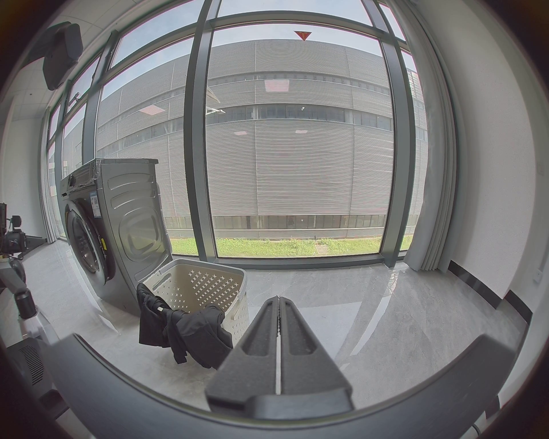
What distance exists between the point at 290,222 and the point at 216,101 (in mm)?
1011

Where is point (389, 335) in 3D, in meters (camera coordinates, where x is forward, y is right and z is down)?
(0.494, 0.556, 0.565)

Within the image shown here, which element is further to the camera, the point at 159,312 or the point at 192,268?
the point at 192,268

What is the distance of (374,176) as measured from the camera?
3.183 feet

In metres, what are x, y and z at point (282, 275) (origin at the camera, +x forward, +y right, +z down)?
(1.039, 0.052, 0.406)

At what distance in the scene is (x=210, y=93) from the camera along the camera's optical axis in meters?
0.788

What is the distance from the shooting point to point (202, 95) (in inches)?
30.26

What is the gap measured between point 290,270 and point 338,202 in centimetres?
62.5

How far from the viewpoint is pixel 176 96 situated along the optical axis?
2.567 ft

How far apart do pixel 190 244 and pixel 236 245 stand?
408 mm

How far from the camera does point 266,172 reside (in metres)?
0.975

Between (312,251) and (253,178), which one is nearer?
(253,178)

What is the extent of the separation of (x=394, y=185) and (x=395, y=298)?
82.4cm

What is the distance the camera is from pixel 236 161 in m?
0.952

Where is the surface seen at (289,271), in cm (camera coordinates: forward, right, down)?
(108.5, 11.0, 39.0)

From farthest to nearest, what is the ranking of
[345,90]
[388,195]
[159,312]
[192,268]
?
[388,195] → [345,90] → [192,268] → [159,312]

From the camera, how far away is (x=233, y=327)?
15.23 inches

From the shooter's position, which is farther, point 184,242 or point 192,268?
point 184,242

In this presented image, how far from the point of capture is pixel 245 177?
38.80 inches

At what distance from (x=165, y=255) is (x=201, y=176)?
0.567 meters

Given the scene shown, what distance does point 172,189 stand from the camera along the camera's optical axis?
3.274ft

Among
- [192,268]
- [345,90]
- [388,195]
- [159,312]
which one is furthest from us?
[388,195]

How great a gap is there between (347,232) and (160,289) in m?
1.236
